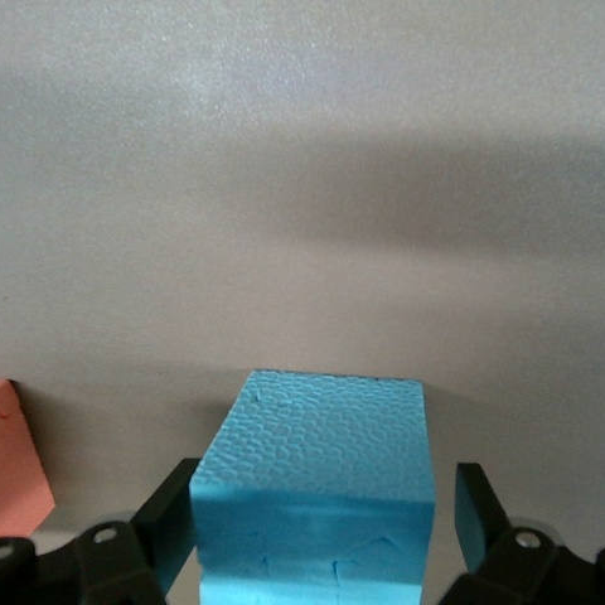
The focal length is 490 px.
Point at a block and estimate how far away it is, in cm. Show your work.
Location: (311, 485)
Edge pixels: (190, 487), (432, 487)
Size in pixels = 432 - 190 = 242 px
Actual size ≈ 5.8 cm
Depth = focal length × actual size / size in pixels = 490 × 5.8 / 242 = 11.7 cm
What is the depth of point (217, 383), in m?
0.171
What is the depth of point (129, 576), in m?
0.087
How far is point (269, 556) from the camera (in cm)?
12.2
